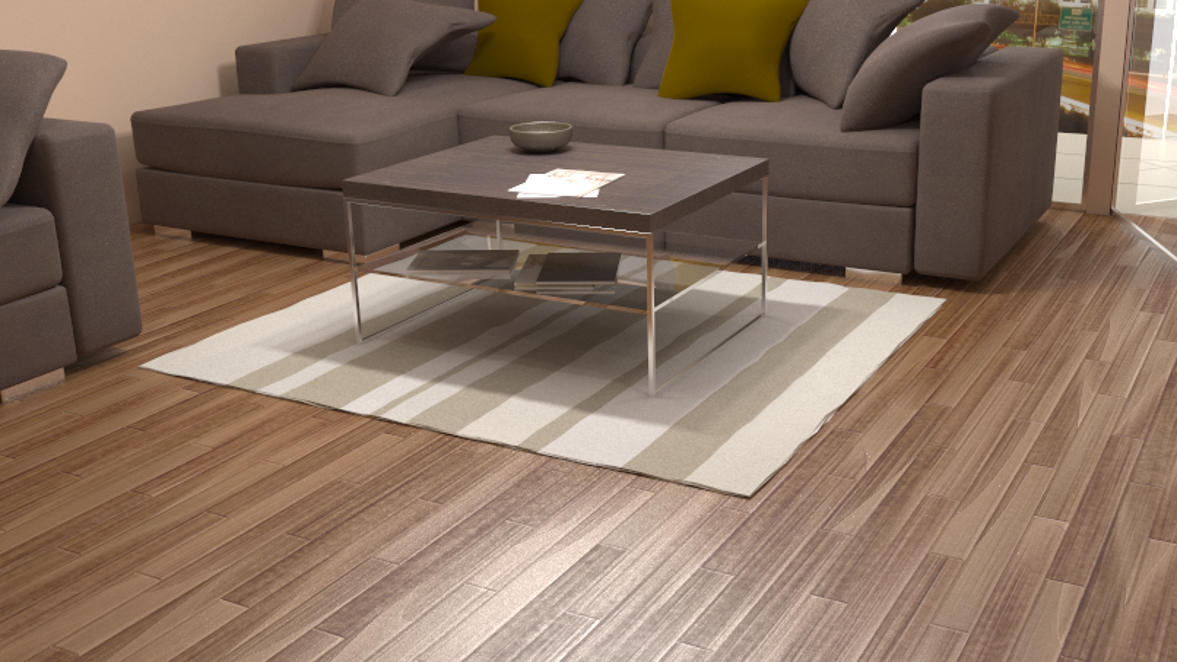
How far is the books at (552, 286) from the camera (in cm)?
411.5
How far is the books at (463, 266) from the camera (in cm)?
422.4
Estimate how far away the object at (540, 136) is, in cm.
453.2
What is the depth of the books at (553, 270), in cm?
412.4
